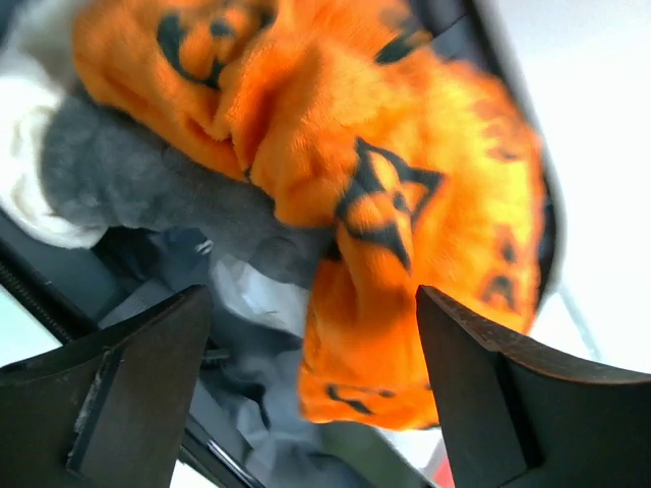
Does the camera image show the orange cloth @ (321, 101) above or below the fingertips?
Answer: Above
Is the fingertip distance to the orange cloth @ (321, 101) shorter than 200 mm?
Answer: Yes
